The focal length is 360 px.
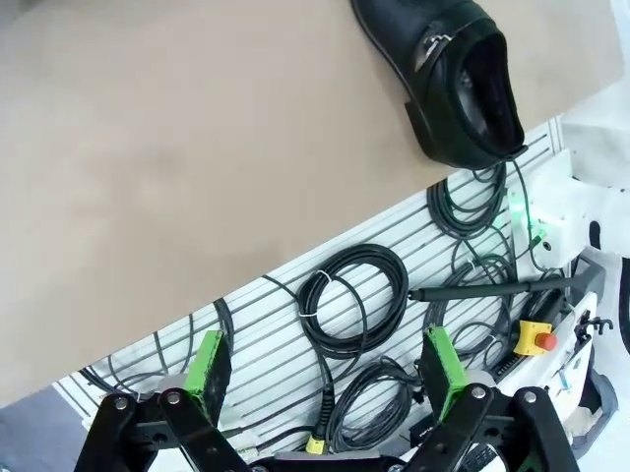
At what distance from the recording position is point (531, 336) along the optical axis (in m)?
0.641

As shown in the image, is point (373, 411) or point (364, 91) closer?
point (364, 91)

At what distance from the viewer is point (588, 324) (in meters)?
0.738

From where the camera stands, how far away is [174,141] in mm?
260

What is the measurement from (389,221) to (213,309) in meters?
0.281

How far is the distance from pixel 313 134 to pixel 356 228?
0.738 ft

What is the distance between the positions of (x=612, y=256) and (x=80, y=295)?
2.377m

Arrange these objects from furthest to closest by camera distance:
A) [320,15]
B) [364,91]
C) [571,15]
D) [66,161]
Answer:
[571,15], [364,91], [320,15], [66,161]

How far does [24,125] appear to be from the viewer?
0.685 feet

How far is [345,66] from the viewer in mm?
288

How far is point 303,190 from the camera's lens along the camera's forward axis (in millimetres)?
308

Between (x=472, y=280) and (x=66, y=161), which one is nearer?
(x=66, y=161)

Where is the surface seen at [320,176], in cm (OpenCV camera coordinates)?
(0.5, -5.6, 31.0)

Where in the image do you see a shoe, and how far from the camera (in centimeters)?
(453, 79), 23.8 centimeters

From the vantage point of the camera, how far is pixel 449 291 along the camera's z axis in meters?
0.562

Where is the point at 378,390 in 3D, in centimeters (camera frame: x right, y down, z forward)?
(11.8, 27.8, 60.8)

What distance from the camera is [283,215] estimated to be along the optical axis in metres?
0.309

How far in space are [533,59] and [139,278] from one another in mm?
517
